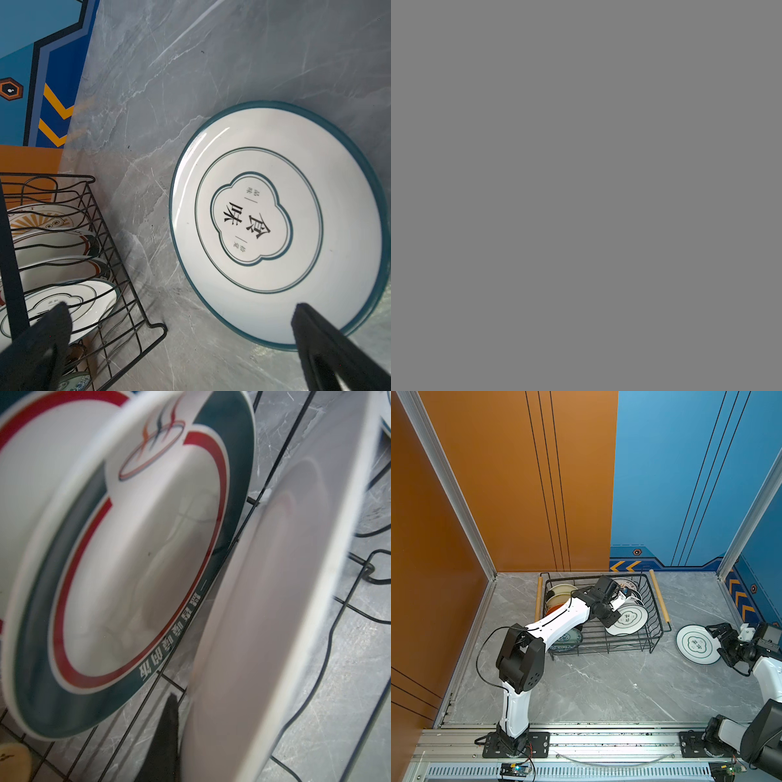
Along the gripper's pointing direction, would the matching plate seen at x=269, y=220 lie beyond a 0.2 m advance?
no
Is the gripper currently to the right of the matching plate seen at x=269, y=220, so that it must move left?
no
